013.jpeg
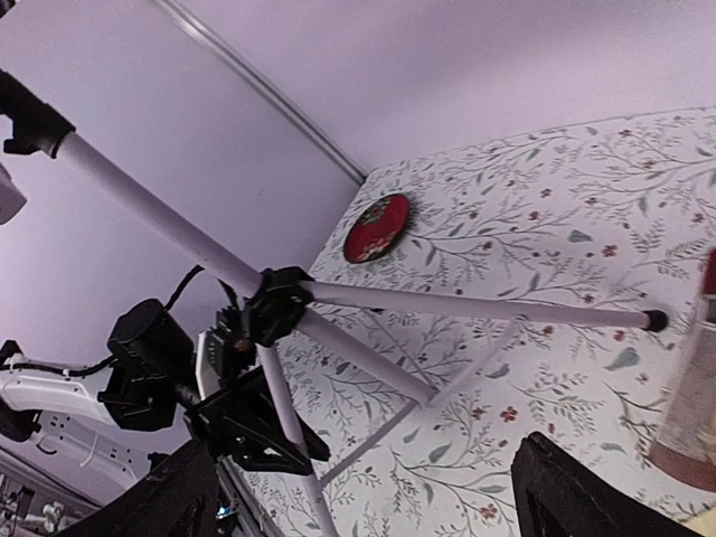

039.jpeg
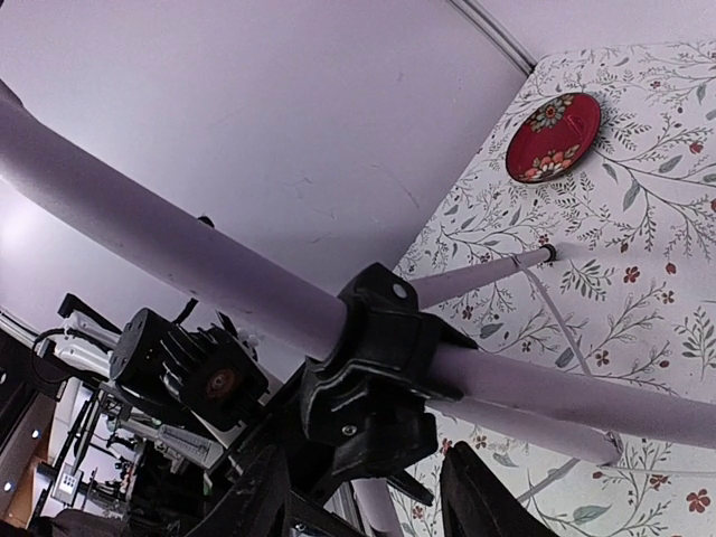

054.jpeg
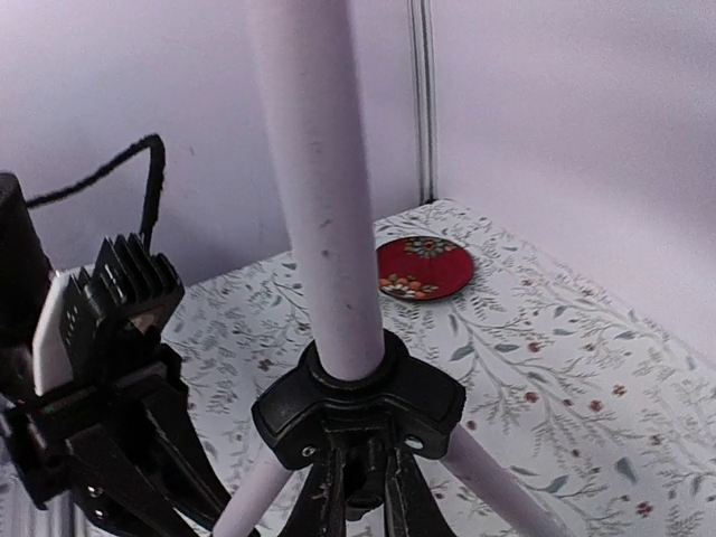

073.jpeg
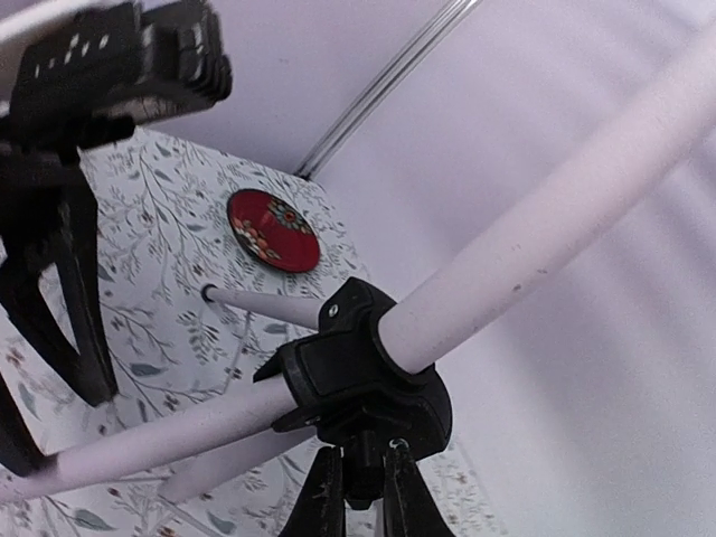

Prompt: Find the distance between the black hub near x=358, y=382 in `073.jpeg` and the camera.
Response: roughly 92 mm

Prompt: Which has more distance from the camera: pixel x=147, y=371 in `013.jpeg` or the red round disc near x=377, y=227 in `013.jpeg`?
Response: the red round disc near x=377, y=227 in `013.jpeg`

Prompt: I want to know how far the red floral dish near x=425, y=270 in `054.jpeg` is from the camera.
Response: roughly 553 mm

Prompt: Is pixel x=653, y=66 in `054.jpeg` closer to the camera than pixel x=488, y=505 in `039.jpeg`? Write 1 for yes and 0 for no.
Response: 0

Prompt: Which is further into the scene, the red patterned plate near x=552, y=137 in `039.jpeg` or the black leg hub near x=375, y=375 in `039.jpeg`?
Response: the red patterned plate

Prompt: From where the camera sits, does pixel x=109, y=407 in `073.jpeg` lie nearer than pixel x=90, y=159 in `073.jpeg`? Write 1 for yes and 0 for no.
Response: 1

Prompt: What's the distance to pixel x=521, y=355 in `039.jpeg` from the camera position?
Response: roughly 346 mm

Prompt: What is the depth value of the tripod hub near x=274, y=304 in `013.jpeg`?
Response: roughly 234 mm

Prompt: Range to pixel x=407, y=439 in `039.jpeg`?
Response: roughly 90 mm

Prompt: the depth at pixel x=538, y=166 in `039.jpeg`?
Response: roughly 448 mm

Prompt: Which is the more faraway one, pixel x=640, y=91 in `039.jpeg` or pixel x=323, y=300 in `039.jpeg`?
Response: pixel x=640, y=91 in `039.jpeg`

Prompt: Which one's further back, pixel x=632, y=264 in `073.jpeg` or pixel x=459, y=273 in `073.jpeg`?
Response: pixel x=632, y=264 in `073.jpeg`

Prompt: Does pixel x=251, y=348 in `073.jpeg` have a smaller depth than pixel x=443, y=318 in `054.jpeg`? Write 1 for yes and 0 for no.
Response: 1

